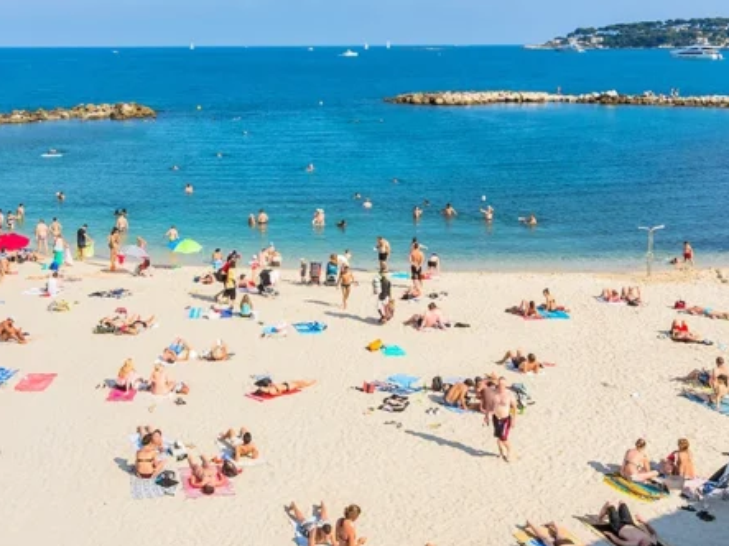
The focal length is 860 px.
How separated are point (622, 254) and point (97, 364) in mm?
20167

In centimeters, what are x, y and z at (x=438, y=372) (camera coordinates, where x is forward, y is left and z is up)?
(1794, -144, -200)

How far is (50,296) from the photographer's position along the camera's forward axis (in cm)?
2215

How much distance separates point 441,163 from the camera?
52694mm

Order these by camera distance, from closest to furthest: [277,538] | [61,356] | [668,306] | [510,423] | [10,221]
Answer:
[277,538] < [510,423] < [61,356] < [668,306] < [10,221]

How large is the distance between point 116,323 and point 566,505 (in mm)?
11271

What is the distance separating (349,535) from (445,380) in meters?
7.39

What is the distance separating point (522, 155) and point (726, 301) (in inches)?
1339

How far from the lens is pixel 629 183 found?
46.3m

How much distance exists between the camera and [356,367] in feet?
59.0

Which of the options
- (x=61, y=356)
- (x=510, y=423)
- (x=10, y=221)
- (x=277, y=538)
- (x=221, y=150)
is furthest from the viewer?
(x=221, y=150)

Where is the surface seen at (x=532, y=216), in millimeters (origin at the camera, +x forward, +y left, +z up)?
(37119, -6868, 2419)

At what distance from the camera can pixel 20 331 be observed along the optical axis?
18757 millimetres

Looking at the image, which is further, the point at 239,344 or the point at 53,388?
the point at 239,344

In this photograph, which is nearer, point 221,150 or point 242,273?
point 242,273

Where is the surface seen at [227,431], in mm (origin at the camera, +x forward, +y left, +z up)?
(14258, 2297, -2630)

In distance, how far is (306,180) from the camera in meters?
45.9

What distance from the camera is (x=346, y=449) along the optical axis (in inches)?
556

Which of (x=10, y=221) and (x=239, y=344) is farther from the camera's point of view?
(x=10, y=221)

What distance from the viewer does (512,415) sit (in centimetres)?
1462

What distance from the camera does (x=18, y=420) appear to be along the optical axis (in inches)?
576

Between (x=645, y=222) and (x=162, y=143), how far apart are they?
38050mm

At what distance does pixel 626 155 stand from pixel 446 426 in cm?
4535
